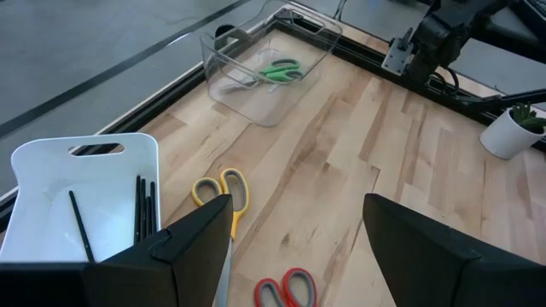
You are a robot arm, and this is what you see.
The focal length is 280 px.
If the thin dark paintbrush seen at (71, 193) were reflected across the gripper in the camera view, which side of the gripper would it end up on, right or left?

right

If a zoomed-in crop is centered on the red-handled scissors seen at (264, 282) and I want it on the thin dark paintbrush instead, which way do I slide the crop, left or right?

left

